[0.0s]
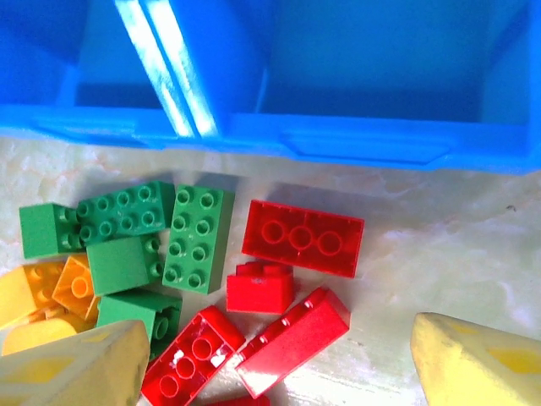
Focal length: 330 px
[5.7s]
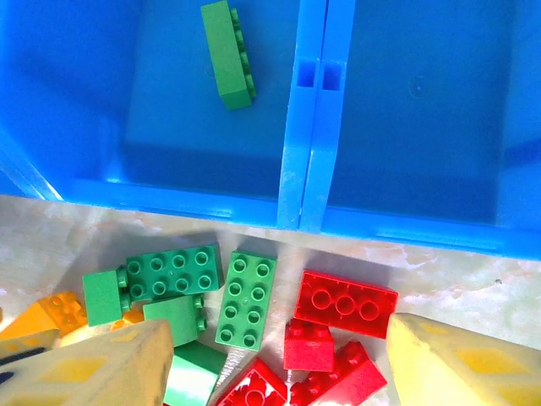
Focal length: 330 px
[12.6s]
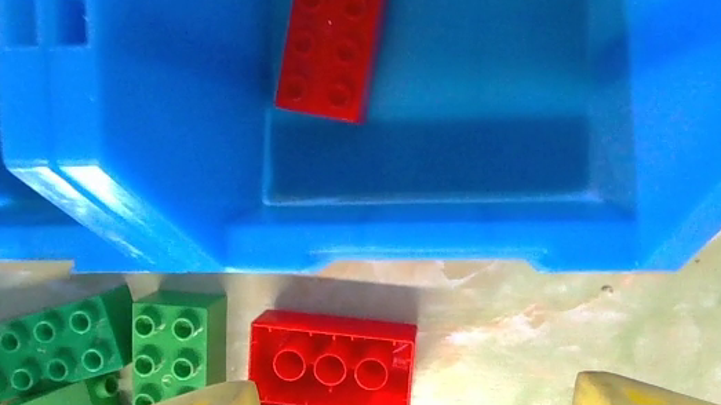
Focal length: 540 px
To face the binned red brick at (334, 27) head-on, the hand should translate 0.028 metres left and 0.045 metres up.
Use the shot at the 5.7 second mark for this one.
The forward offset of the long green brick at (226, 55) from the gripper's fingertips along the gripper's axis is 0.170 metres.
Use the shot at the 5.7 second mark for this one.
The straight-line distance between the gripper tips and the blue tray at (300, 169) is 0.074 metres.
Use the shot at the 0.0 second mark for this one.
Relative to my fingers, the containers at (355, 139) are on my right.
